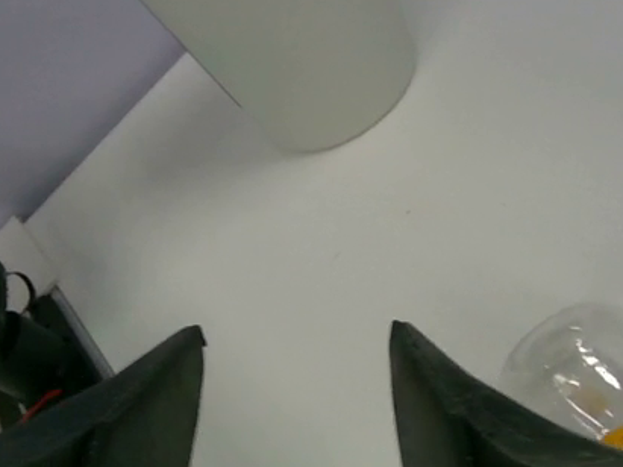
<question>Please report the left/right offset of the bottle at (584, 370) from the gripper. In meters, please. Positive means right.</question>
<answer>0.126</answer>
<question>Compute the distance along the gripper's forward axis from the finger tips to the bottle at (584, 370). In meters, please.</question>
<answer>0.053</answer>
